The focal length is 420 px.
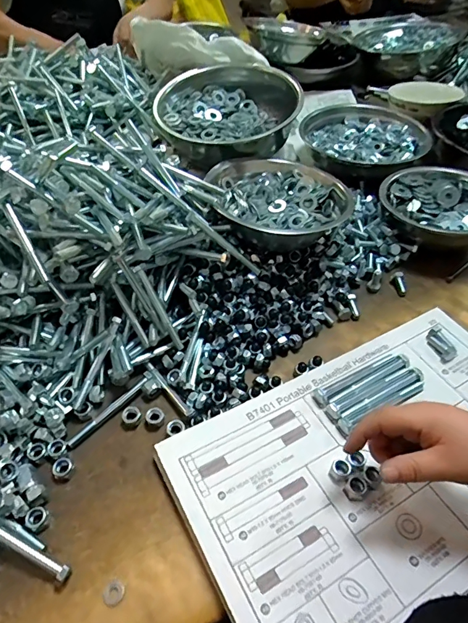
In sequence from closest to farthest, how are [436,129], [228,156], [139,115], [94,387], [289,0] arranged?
[94,387] < [228,156] < [139,115] < [436,129] < [289,0]

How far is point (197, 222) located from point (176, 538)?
1.048 ft

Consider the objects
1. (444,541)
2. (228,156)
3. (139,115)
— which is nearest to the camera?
(444,541)

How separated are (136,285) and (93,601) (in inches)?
11.16

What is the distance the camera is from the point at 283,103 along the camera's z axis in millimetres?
647

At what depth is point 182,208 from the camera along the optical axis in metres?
0.486

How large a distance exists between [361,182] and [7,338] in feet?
1.895

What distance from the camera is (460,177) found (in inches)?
25.52

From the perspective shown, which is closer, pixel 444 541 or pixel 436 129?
pixel 444 541

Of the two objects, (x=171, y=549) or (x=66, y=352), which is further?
(x=66, y=352)

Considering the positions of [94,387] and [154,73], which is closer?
[94,387]

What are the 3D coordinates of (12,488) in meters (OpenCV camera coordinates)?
(-0.196, 0.157, 0.370)

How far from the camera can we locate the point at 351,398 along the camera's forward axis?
1.423 ft

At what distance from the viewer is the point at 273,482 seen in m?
0.378

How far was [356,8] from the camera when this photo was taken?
3.879 feet

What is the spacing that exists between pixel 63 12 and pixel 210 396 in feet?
3.848

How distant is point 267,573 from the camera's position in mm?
328

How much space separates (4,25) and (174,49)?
53.7cm

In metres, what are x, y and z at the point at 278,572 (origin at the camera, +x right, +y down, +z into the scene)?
(0.035, 0.206, 0.330)

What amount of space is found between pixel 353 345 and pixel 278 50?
0.771 m

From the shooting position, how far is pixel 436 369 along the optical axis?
466 millimetres

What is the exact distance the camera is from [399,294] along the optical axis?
0.563 m

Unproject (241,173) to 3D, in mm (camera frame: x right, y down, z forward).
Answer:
(10, -184, 555)
